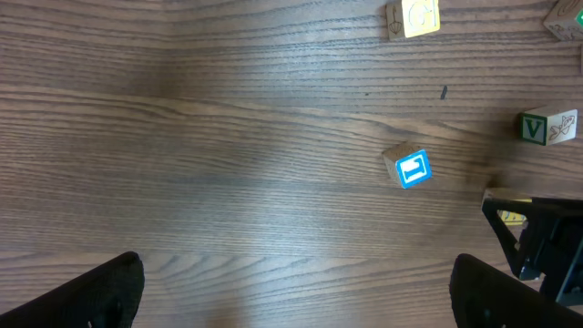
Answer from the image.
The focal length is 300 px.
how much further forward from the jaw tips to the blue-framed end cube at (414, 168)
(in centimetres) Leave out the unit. 17.6
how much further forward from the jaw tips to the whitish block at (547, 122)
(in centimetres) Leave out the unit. 19.5
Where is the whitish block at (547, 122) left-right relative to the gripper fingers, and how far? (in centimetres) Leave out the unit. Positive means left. -24.0
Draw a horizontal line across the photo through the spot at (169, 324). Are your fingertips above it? yes
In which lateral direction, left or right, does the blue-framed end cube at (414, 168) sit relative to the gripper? right
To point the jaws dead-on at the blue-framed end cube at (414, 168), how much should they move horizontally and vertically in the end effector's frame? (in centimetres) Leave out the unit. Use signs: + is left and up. [-11.3, -5.2]
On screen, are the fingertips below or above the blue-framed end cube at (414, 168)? below
